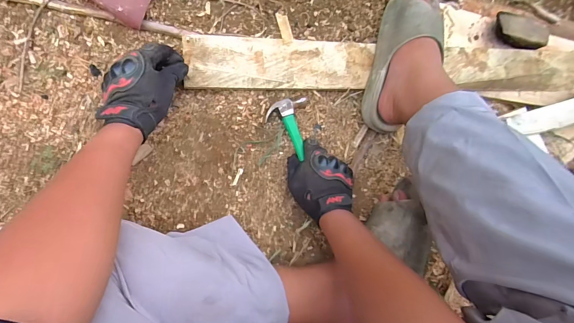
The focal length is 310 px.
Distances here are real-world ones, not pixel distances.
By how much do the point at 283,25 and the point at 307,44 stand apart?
0.057 m

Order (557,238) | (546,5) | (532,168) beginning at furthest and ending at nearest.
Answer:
(546,5)
(532,168)
(557,238)

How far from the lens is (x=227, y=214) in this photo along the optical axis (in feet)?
1.731

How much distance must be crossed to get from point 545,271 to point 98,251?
402 mm

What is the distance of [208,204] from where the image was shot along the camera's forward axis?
523mm

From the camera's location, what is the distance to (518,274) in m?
0.309

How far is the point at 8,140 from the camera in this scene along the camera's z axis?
0.451 metres

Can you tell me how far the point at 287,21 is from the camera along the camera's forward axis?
0.579 m

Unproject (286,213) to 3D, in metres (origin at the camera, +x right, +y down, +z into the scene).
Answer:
(-0.003, 0.092, 0.559)

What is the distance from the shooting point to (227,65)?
0.532m

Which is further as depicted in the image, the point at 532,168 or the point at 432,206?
the point at 432,206

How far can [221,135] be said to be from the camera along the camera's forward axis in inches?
21.88

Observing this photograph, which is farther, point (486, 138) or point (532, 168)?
point (486, 138)

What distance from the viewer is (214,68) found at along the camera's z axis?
1.723ft

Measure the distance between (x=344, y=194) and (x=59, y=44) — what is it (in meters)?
0.512

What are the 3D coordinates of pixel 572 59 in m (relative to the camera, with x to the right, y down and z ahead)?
(0.704, -0.253, 0.814)

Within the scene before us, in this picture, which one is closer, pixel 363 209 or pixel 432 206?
pixel 432 206

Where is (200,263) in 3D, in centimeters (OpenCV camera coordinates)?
(-10.7, 12.3, 37.8)

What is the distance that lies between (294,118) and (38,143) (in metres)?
0.427

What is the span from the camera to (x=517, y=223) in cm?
32.4

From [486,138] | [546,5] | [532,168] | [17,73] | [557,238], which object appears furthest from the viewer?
[546,5]

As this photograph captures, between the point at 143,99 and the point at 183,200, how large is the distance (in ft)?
0.605

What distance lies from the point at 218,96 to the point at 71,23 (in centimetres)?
25.8
